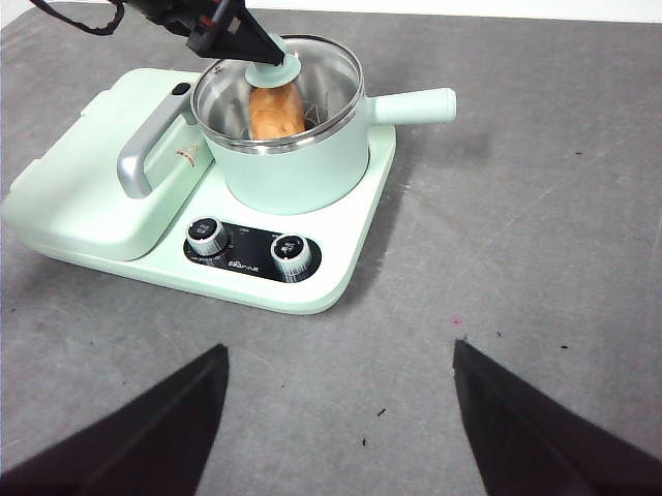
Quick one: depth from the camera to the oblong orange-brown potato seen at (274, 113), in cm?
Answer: 41.3 centimetres, roughly.
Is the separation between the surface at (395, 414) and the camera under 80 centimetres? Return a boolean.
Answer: true
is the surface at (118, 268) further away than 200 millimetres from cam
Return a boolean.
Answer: true
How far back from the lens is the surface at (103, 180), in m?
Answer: Around 0.459 metres.
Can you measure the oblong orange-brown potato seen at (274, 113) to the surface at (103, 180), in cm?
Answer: Estimated: 18.7 centimetres.
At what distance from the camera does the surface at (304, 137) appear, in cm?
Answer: The depth is 38.1 centimetres.
